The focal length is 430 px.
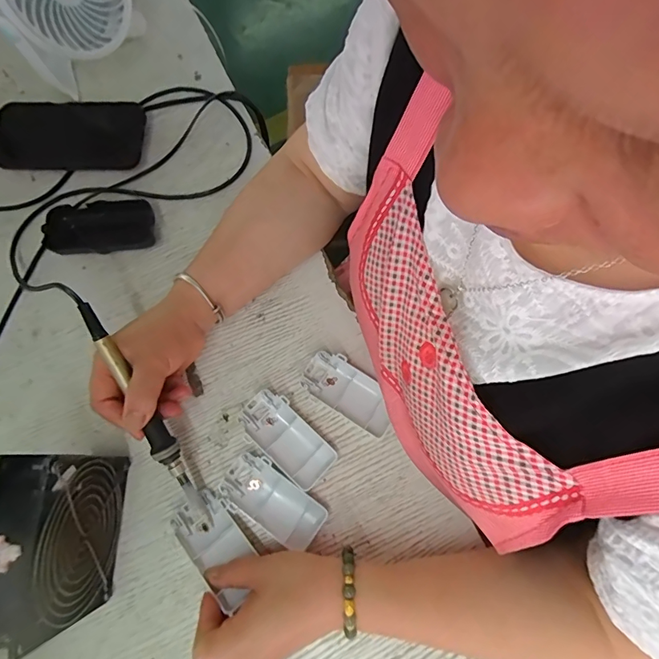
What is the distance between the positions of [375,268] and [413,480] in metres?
0.203

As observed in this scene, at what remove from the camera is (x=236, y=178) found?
486 millimetres

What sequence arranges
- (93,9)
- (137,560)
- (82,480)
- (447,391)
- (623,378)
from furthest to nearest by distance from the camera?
(93,9) > (137,560) > (82,480) > (447,391) > (623,378)

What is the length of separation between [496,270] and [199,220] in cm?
34.3

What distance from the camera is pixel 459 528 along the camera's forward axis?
1.263 ft

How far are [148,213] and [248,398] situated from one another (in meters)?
0.216

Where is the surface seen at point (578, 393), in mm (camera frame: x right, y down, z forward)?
(118, 30, 205)

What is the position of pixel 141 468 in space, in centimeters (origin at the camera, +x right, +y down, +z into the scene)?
(-17.3, 12.7, 39.9)

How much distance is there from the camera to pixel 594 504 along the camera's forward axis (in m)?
0.211

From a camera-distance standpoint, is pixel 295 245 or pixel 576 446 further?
pixel 295 245

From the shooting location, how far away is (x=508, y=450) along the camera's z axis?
0.782 feet

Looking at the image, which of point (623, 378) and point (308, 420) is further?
point (308, 420)

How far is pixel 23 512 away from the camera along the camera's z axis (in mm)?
286

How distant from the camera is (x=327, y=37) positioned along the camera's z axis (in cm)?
158.6

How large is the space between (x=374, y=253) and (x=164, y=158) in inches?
11.92

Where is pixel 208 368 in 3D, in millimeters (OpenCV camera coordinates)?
(-118, 38, 425)

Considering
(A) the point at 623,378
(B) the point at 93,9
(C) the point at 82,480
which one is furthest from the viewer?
(B) the point at 93,9

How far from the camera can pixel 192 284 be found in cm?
39.1

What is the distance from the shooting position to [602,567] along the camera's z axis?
258 millimetres

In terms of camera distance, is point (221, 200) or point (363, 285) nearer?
point (363, 285)

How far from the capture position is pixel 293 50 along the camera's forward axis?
1.550 metres

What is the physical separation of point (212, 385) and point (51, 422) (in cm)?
15.1

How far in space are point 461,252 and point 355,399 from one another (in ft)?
0.627
